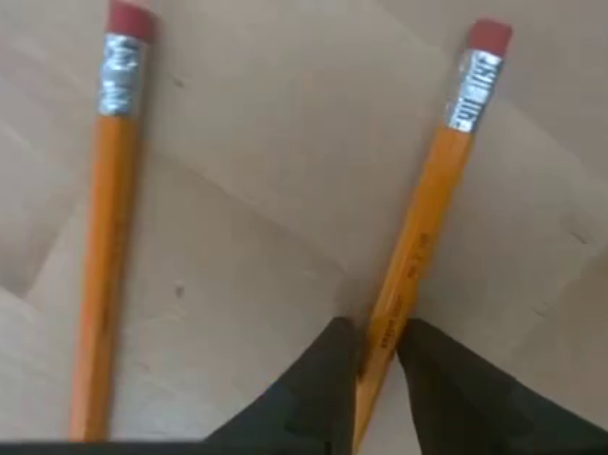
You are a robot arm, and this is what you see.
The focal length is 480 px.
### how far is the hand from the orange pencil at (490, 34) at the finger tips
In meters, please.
It measures 0.066 meters.

